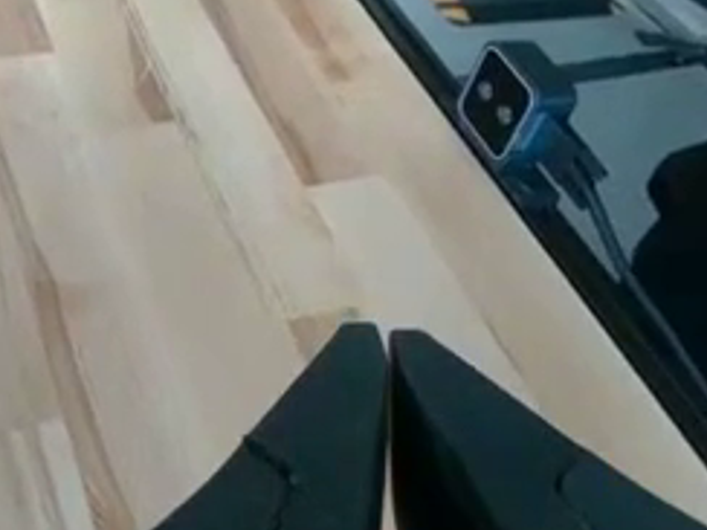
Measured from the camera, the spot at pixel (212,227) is 420 millimeters away.
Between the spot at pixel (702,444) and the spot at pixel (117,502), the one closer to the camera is the spot at pixel (117,502).
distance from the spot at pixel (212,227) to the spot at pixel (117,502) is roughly 141 millimeters
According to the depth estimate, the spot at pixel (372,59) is 540 millimeters from the camera.
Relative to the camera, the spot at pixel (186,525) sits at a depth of 63 millimeters.
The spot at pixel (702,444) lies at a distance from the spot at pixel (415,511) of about 341 millimeters.
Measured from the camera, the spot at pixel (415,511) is 91 millimeters away.
